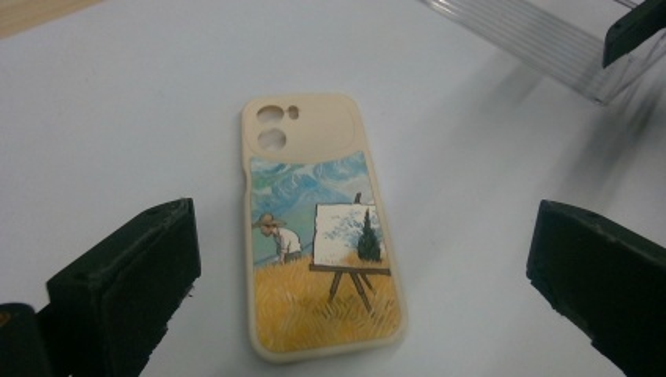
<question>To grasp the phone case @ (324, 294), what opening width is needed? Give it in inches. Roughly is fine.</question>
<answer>Roughly 3 in.</answer>
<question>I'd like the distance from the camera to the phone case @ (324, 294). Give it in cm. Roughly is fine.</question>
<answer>I'd estimate 17 cm.</answer>
